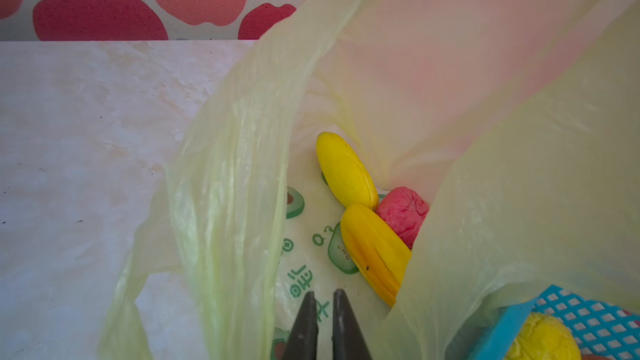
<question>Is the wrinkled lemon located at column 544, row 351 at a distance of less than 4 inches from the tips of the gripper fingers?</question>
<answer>Nope.</answer>
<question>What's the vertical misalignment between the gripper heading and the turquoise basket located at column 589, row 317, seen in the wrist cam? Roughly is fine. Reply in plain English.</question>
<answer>Shift 7 inches down to line up.</answer>
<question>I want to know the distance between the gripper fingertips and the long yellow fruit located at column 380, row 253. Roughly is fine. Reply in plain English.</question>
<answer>The long yellow fruit located at column 380, row 253 is 7 inches away.</answer>
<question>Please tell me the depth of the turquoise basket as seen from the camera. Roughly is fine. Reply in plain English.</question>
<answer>I'd estimate 10 inches.</answer>
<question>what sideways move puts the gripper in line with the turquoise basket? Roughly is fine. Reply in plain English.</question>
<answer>Close to 11 inches right.</answer>
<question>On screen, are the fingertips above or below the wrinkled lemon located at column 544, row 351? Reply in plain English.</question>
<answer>In the picture, the fingertips are above the wrinkled lemon located at column 544, row 351.</answer>
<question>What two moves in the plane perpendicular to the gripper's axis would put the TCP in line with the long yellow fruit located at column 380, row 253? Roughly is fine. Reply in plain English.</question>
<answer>The alignment correction needed for the long yellow fruit located at column 380, row 253 in gripper coordinates is 2 inches right and 4 inches down.</answer>
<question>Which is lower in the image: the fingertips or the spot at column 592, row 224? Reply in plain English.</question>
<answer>The fingertips are lower in the image.</answer>
